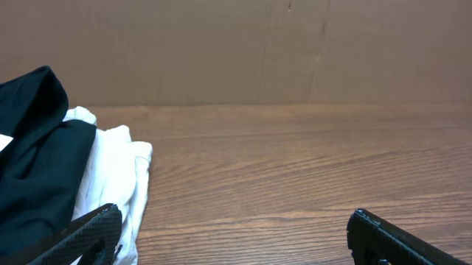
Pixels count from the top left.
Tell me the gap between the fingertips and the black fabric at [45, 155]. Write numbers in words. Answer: twenty-one centimetres
